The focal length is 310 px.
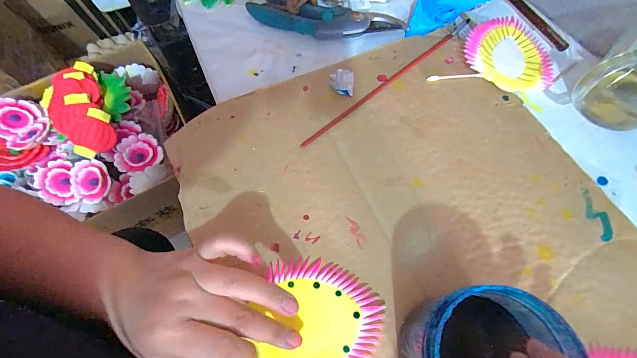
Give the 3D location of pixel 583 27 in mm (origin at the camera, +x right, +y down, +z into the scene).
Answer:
(319, -183, 373)

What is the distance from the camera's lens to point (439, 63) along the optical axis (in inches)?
14.23

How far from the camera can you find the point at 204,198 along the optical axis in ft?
0.961

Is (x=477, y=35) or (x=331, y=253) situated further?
(x=477, y=35)

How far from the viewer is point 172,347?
0.188m

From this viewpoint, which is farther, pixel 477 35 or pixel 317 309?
pixel 477 35

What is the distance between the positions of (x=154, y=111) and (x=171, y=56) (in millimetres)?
176

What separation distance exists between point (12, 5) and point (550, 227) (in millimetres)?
1425

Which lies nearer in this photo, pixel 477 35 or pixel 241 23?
pixel 477 35

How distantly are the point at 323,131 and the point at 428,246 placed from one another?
153 millimetres

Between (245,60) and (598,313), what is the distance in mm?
427

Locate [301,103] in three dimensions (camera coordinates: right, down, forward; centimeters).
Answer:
(-1.9, -8.3, 34.2)

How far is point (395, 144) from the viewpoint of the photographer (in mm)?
320

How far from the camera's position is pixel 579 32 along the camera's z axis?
14.89 inches

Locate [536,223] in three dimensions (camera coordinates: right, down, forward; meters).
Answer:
(0.198, 0.040, 0.281)

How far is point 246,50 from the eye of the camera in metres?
0.391

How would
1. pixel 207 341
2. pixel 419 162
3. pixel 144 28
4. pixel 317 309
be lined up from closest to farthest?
pixel 207 341, pixel 317 309, pixel 419 162, pixel 144 28

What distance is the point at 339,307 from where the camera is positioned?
247 millimetres

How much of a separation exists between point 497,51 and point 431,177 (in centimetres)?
17.6

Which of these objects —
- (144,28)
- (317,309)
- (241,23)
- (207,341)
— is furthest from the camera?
(144,28)

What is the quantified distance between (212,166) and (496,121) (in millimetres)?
300

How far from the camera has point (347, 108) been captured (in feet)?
1.107

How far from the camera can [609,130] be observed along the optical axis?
32.8cm
